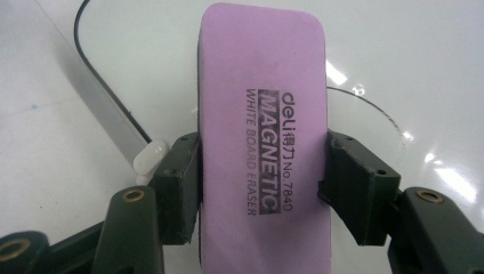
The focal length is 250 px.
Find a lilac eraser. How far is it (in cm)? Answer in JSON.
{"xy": [266, 236], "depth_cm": 9.0}
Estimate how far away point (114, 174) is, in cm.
15.3
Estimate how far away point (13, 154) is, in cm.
13.8
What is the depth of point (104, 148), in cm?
16.0
